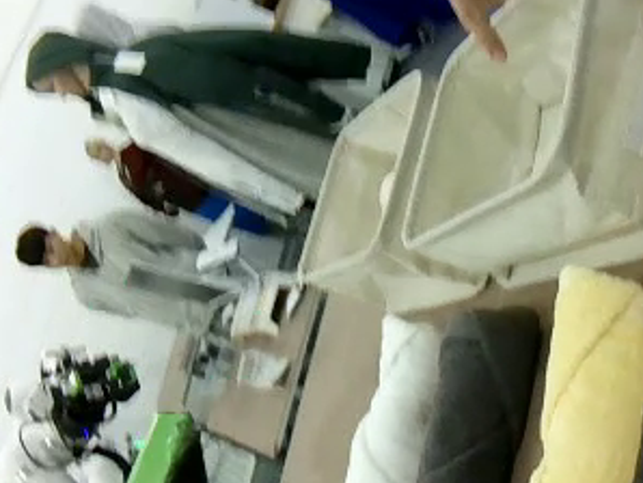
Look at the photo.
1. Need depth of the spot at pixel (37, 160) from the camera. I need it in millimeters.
The depth is 5643 millimeters.
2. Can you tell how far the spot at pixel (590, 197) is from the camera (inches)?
Maybe 20 inches.
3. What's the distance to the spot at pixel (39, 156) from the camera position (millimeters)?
Approximately 5655 millimeters.
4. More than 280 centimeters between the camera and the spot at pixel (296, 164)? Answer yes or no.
no
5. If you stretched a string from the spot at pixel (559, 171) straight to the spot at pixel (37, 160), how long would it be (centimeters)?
I get 566 centimeters.
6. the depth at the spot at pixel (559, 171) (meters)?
The camera is 0.50 meters from the spot at pixel (559, 171).
